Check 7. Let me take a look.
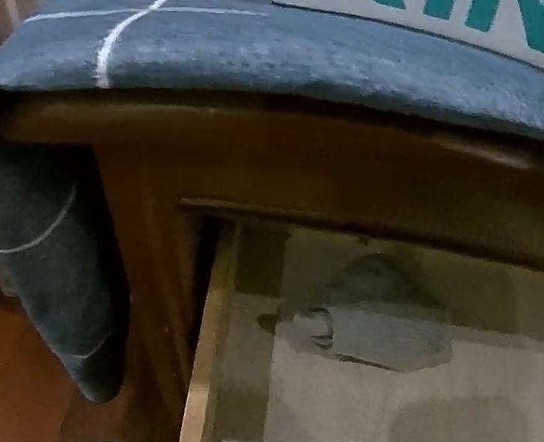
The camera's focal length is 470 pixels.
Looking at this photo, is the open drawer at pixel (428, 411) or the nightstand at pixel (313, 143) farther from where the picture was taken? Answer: The open drawer.
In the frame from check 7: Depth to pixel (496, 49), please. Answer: 13 cm.
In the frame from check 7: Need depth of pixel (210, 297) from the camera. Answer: 24 cm.
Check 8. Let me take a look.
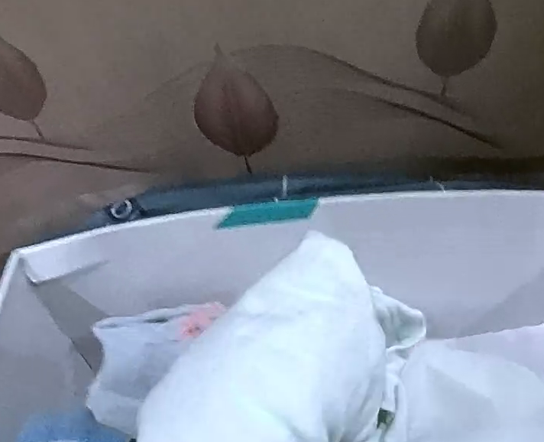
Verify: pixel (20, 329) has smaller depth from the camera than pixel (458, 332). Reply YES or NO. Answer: YES.
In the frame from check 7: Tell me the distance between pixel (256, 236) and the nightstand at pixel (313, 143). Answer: 24 cm.
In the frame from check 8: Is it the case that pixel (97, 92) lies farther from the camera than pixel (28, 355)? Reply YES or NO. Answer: YES.
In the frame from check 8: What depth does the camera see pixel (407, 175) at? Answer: 38 cm.
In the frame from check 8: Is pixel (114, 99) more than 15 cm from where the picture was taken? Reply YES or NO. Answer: YES.
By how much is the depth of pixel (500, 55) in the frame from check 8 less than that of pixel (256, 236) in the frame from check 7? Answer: 7 cm.
